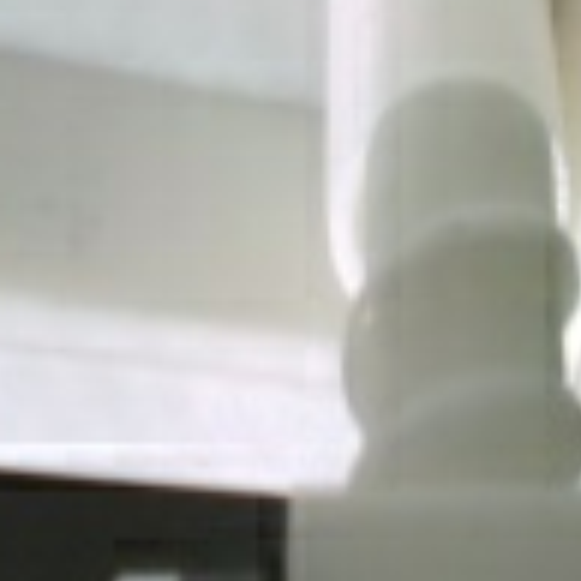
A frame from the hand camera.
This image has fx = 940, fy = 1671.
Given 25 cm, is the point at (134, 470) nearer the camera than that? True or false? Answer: True
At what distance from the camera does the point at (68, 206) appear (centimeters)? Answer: 14.3 cm
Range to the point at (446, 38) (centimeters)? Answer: 11.7 cm
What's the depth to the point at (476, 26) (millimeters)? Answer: 118 mm
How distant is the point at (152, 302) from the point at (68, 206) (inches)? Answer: 0.6 in
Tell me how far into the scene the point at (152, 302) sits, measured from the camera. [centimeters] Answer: 14.0 cm
